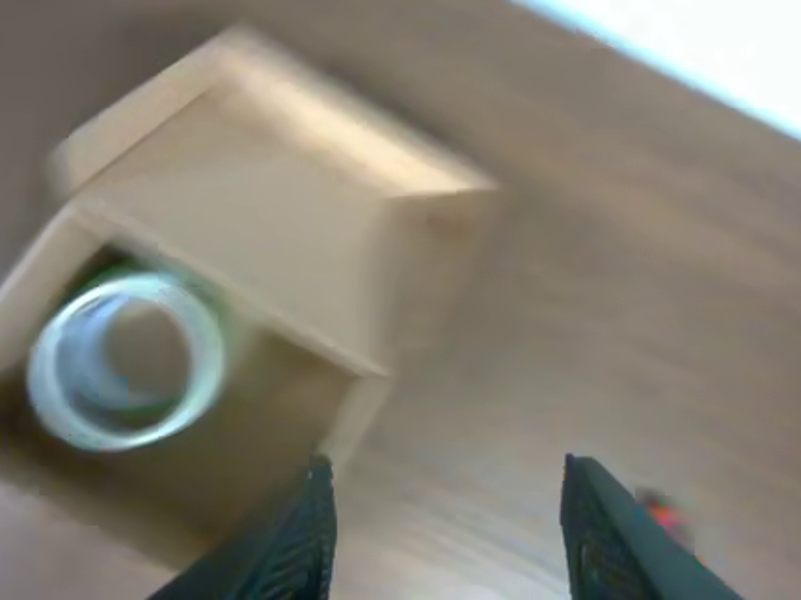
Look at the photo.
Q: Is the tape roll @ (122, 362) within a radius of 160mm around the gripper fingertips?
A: No
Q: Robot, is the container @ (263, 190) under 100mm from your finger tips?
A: No
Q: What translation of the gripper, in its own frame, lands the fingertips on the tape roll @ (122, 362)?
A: Left 214mm; down 148mm; forward 252mm
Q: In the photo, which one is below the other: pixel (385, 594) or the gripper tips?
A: Pixel (385, 594)
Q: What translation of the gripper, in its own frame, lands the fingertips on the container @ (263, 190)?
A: Left 110mm; down 36mm; forward 262mm
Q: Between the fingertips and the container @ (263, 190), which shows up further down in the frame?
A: The fingertips
